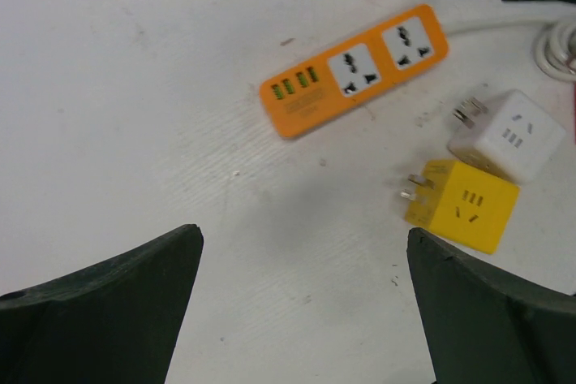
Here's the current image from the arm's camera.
> Picture-wise, does getting the yellow plug adapter at (464, 199) to the orange power strip at (382, 57) require moving it down or up? Return JSON.
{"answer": "up"}
> Which sideways direction is away from the yellow plug adapter at (464, 199) for the gripper, left or right? Return JSON.
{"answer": "left"}
> The gripper stays where it is. In which sideways direction in the picture should the orange power strip at (382, 57) be moved to line up with it? Return JSON.
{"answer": "left"}
